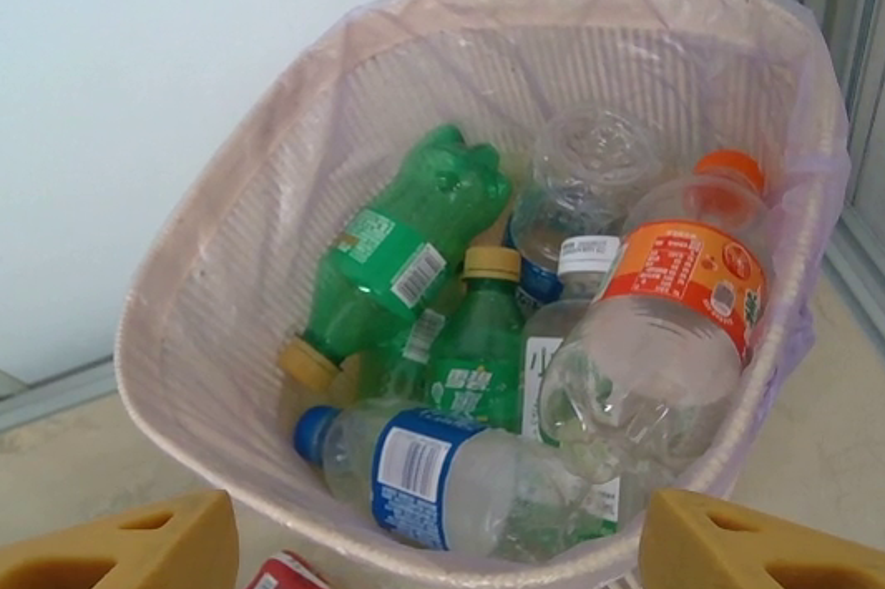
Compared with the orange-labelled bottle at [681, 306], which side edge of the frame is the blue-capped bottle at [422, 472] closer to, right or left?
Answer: Left.
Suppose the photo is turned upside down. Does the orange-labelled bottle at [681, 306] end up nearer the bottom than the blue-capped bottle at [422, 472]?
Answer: Yes.
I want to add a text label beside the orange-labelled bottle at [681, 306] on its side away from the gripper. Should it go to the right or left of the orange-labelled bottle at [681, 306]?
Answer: Right.
